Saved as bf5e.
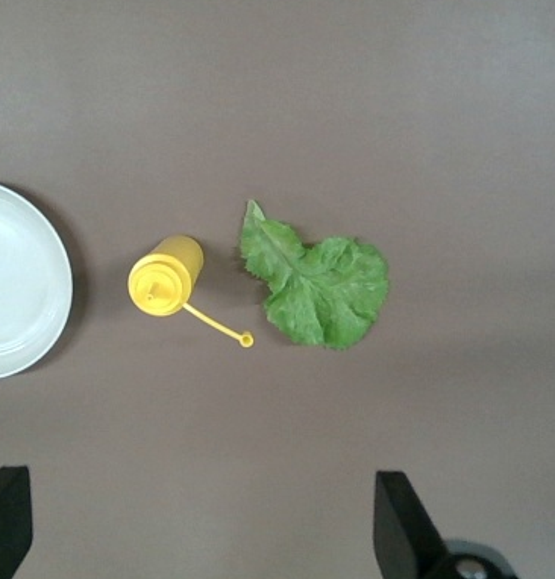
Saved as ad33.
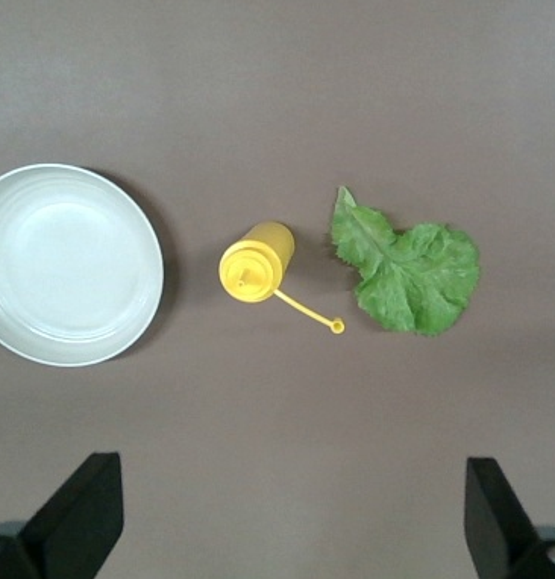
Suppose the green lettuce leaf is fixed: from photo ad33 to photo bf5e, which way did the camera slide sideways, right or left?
right
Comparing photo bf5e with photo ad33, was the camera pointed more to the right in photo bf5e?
yes
